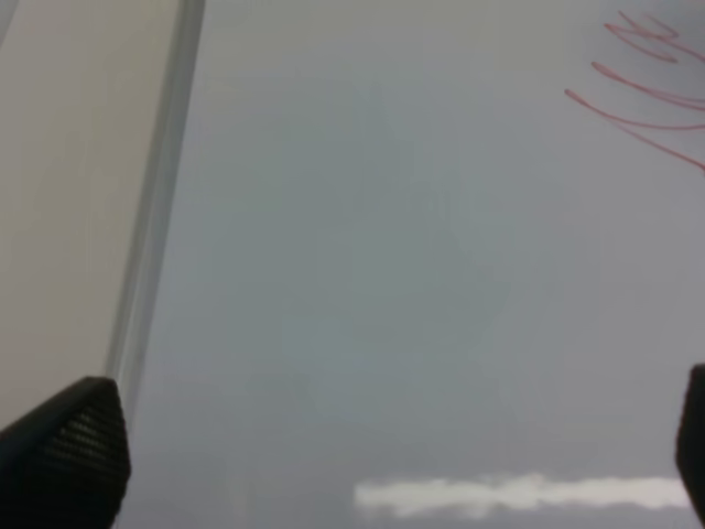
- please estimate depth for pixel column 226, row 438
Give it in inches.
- about 15.0 in
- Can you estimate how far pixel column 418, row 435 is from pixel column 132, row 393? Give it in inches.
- about 6.6 in
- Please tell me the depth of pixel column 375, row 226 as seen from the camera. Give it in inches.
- about 17.4 in
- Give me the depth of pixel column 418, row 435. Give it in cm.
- about 38.5 cm
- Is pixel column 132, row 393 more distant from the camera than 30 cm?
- yes
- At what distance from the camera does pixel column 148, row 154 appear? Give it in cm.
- about 47.2 cm
